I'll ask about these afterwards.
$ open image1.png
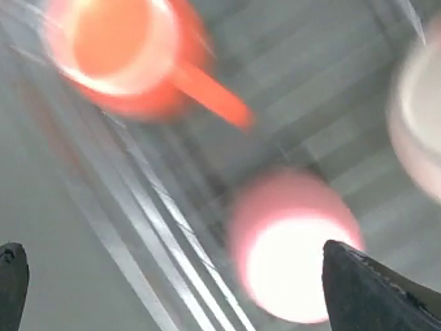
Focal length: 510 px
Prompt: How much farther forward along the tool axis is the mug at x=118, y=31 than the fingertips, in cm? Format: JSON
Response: {"value_cm": 13.4}

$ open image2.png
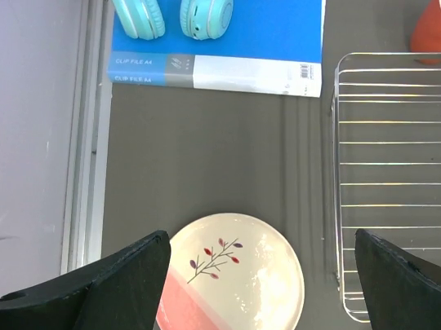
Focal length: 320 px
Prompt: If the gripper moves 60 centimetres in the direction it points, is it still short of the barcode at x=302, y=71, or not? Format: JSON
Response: {"value": false}

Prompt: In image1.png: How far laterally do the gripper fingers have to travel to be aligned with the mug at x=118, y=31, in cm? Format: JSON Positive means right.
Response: {"right_cm": -2.7}

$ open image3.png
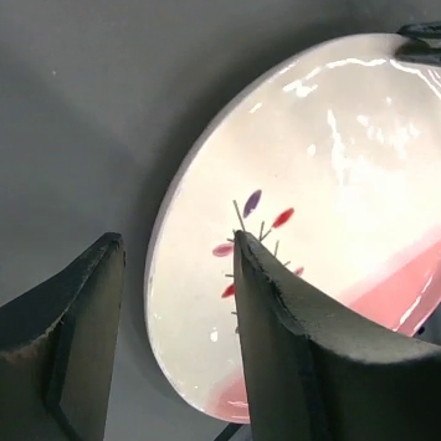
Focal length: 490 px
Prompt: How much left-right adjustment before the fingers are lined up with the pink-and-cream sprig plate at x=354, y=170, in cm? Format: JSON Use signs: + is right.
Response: {"right_cm": 8.7}

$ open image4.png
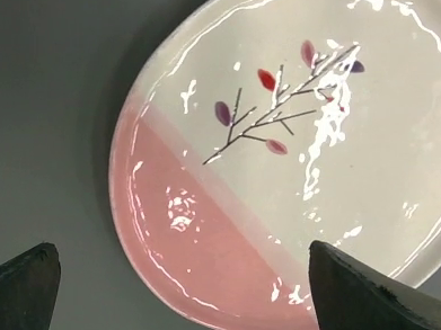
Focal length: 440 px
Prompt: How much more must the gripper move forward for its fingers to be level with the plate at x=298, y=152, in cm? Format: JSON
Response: {"value_cm": 8.6}

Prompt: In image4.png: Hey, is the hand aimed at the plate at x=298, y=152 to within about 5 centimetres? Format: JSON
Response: {"value": false}

